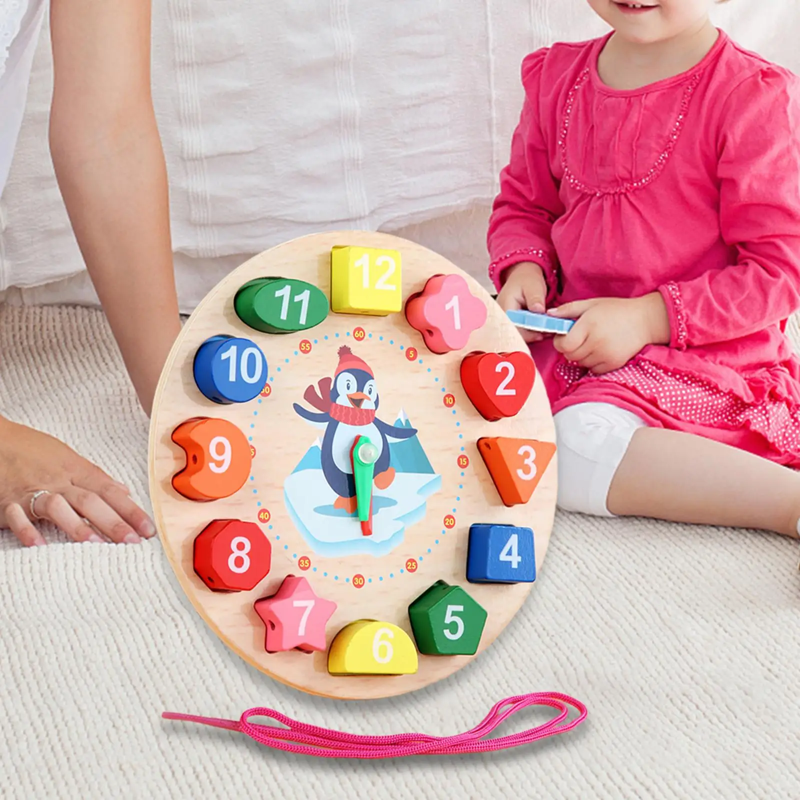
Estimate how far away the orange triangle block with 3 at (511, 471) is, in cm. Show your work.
Endpoints: (477, 448), (555, 448)
Physical size ≈ 3.0 cm
Apparent size = 555 − 477 = 78 px
Focal length ≈ 2780 px
Depth = focal length × physical size ÷ apparent size = 2780 × 3.0 ÷ 78 = 106.9 cm
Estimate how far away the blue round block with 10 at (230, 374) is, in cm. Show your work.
Endpoints: (192, 369), (267, 369)
Physical size ≈ 2.7 cm
Apparent size = 267 − 192 = 75 px
Depth = focal length × physical size ÷ apparent size = 2780 × 2.7 ÷ 75 = 100.1 cm
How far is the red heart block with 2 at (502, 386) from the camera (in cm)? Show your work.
Endpoints: (460, 379), (534, 379)
Physical size ≈ 2.9 cm
Apparent size = 534 − 460 = 74 px
Depth = focal length × physical size ÷ apparent size = 2780 × 2.9 ÷ 74 = 108.9 cm
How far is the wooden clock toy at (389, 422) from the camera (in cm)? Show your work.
Endpoints: (351, 231), (351, 698)
Physical size ≈ 17.5 cm
Apparent size = 698 − 231 = 467 px
Depth = focal length × physical size ÷ apparent size = 2780 × 17.5 ÷ 467 = 104.2 cm
